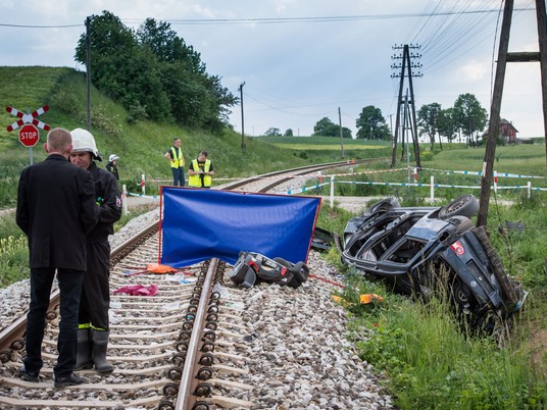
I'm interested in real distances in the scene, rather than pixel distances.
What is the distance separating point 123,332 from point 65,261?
1832 millimetres

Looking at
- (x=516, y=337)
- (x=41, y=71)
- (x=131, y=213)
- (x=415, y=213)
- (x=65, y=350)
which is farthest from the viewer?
(x=41, y=71)

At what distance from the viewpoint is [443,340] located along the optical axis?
6123 mm

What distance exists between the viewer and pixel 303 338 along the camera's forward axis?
6333 millimetres

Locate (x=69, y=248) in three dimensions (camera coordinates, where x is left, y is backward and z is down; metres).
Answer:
(1.61, -4.93, 0.34)

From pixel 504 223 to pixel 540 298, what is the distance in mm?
5838

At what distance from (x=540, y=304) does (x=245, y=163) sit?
51.2 metres

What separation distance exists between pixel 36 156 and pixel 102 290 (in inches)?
1110

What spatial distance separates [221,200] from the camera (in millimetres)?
10318

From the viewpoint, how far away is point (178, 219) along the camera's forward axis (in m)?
10.2

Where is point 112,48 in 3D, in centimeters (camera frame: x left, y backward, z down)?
(1429, -5551, -1393)

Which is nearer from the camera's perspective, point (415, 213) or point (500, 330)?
point (500, 330)

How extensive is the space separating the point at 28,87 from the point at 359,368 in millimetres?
49725

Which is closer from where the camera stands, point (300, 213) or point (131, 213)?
point (300, 213)

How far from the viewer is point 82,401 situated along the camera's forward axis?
4609 millimetres

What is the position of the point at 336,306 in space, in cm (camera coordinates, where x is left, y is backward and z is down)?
(-81, -806, 130)

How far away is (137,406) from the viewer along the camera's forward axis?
452 centimetres

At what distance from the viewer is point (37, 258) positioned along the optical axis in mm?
4873

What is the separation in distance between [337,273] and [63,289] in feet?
20.7

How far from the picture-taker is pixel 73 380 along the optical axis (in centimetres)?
499

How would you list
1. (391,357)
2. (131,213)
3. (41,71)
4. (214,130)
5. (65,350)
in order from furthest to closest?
(214,130) > (41,71) > (131,213) > (391,357) > (65,350)

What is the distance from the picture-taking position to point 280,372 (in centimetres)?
538

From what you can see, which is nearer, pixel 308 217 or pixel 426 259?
pixel 426 259
